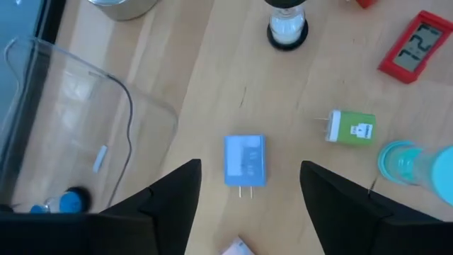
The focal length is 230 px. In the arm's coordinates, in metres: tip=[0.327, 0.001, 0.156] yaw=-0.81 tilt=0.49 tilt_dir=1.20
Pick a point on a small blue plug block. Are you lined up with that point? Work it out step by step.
Small blue plug block: pixel (246, 159)
Going straight down, the gripper lands at: (269, 158)
Gap right in the picture ≈ -0.023 m
Gap up in the picture ≈ -0.001 m
Picture right, in the arm's axes = (cos(yaw), sin(yaw)) = (cos(-0.81), sin(-0.81)) = (0.689, -0.724)
Picture up, in the arm's axes = (-sin(yaw), cos(yaw)) = (0.724, 0.689)
Move = gap right × picture right + gap up × picture up = -0.023 × (0.689, -0.724) + (-0.001) × (0.724, 0.689) = (-0.017, 0.016) m
Target = tip + move = (0.327, 0.001) + (-0.017, 0.016) = (0.310, 0.017) m
Distance to move = √((-0.017)² + 0.016²) = 0.023 m
Lined up (within 0.02 m)? 0.023 ≥ 0.02, so no
